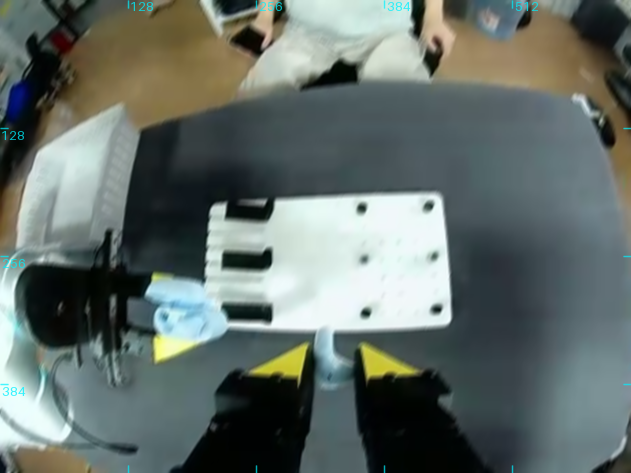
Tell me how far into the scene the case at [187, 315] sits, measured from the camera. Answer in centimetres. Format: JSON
{"value_cm": 17.2}
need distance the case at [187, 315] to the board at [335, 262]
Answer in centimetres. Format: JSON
{"value_cm": 19.3}
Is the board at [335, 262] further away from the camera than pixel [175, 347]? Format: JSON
{"value": true}
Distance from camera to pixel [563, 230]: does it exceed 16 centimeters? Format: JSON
{"value": true}
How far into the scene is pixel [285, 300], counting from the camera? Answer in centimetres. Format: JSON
{"value_cm": 33.0}
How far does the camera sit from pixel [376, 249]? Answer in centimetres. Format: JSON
{"value_cm": 32.8}
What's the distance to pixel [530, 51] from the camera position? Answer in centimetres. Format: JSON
{"value_cm": 122.1}
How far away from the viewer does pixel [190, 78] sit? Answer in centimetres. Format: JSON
{"value_cm": 151.4}
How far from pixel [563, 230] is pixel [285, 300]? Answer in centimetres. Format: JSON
{"value_cm": 39.2}
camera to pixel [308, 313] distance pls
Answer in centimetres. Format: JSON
{"value_cm": 32.2}
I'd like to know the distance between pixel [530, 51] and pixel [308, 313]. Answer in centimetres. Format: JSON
{"value_cm": 213.4}
